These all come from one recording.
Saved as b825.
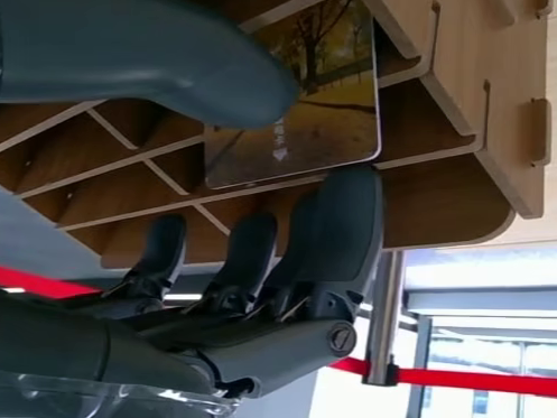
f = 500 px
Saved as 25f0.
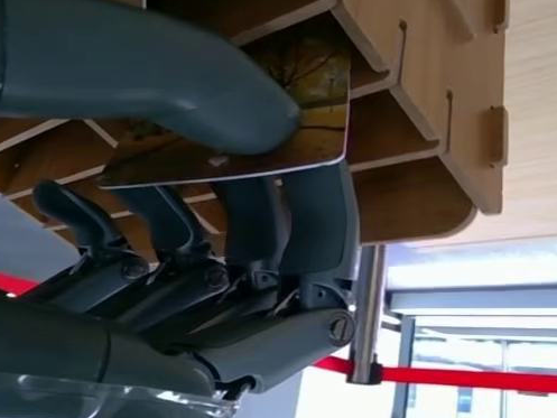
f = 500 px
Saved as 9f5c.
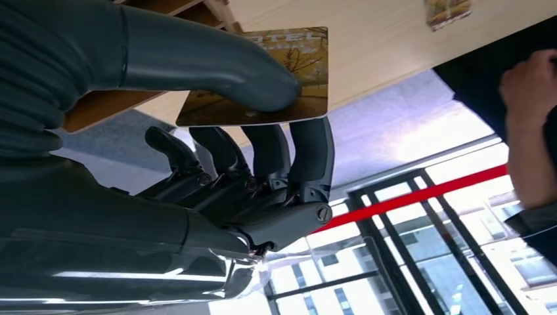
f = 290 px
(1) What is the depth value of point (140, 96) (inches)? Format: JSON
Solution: {"result_in": 13.8}
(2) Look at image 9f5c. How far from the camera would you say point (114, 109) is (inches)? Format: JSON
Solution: {"result_in": 14.0}
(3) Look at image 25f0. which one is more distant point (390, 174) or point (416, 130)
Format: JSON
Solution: {"result": "point (390, 174)"}
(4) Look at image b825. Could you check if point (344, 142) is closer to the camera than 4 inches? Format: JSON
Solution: {"result": false}
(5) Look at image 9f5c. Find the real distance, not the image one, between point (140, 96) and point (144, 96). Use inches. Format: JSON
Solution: {"result_in": 0.2}
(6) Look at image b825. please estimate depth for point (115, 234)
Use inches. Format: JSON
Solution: {"result_in": 12.5}
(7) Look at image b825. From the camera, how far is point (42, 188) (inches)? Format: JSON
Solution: {"result_in": 10.7}
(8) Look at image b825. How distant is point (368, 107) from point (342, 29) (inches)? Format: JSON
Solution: {"result_in": 1.1}
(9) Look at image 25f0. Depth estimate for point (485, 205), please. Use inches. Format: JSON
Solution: {"result_in": 8.0}
